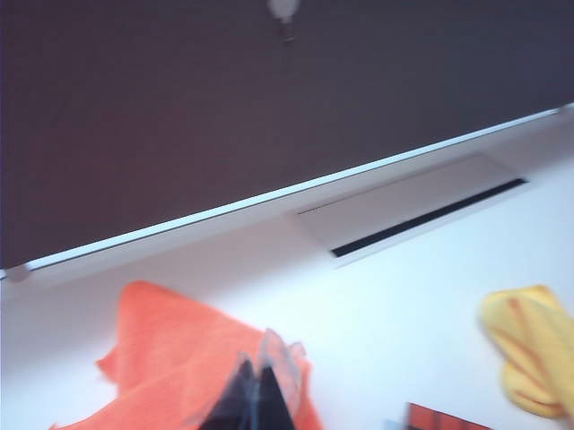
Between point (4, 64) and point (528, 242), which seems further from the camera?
point (528, 242)

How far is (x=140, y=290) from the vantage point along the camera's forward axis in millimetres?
381

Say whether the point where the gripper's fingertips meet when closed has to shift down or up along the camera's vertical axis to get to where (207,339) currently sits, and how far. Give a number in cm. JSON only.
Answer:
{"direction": "down", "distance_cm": 7.4}

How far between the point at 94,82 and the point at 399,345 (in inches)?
14.43

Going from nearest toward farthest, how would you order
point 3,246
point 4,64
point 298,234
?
point 4,64, point 3,246, point 298,234

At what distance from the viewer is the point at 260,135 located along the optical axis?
1.579 feet

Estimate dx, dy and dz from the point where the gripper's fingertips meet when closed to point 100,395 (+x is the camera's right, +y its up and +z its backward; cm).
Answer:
(-15.2, -11.1, -24.3)

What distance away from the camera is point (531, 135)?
76.8 centimetres

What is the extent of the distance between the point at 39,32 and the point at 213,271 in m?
0.269

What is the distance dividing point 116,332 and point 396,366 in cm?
25.3

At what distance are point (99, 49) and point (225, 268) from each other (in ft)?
0.805

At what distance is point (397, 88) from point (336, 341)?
0.354 meters

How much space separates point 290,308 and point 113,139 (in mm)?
241

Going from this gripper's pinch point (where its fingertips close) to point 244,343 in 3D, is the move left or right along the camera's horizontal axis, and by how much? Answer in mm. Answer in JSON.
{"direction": "left", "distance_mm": 36}

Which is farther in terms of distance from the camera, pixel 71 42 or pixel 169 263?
pixel 169 263

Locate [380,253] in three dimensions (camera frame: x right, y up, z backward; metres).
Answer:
(0.104, -0.046, -0.491)

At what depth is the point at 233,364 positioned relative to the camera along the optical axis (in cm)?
33.2

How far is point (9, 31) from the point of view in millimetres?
303

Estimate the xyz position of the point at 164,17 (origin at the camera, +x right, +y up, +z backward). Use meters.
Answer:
(-0.113, 0.173, -0.355)

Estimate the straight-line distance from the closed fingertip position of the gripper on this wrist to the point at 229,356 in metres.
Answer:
0.270

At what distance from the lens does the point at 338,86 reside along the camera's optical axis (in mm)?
500

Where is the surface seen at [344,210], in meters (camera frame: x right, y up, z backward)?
(0.069, 0.008, -0.554)

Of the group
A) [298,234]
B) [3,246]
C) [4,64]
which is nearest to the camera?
[4,64]

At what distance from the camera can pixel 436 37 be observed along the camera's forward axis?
54.0 centimetres

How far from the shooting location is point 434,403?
13.72 inches

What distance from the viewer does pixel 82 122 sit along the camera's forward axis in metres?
0.369

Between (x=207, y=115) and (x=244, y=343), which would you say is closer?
(x=244, y=343)
